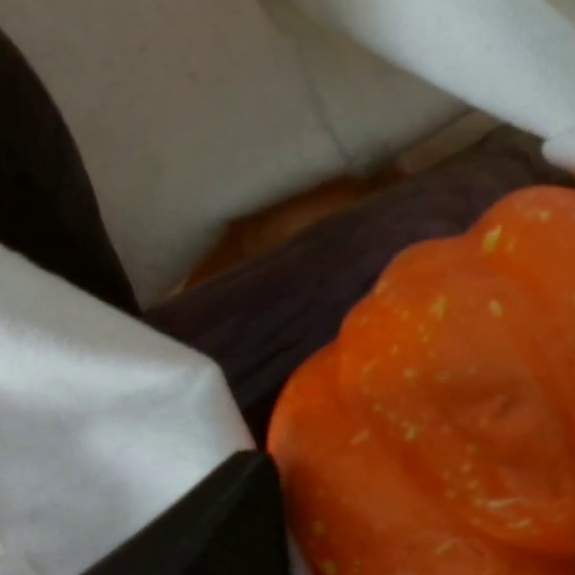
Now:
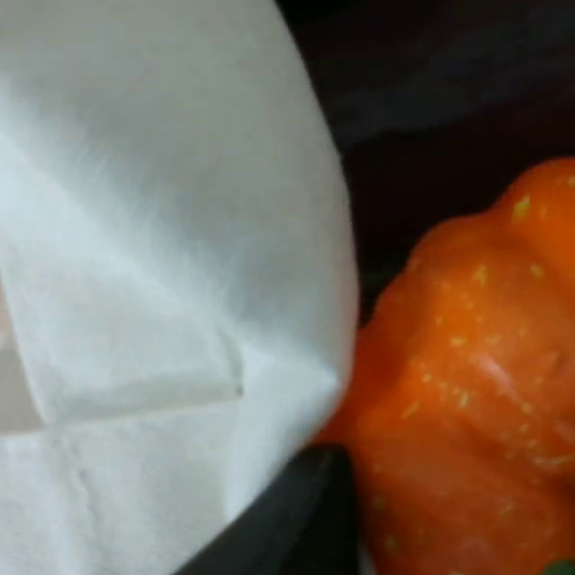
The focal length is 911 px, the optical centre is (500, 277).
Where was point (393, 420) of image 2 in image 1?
moved
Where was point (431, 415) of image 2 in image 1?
moved
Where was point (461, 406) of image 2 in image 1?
moved
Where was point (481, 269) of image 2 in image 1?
moved
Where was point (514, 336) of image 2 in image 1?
moved
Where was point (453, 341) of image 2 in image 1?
moved
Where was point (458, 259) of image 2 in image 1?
moved
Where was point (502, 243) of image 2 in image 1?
moved
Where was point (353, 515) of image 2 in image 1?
on the gripper
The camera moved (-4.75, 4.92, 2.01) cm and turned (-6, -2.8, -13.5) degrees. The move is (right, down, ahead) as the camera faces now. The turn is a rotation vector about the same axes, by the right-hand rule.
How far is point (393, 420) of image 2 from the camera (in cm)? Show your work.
Match in image 1: it moved, so can't triangulate
Estimated depth ~ 10.9 cm
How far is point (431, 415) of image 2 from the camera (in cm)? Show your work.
Match in image 1: it moved, so can't triangulate
Estimated depth ~ 10.8 cm
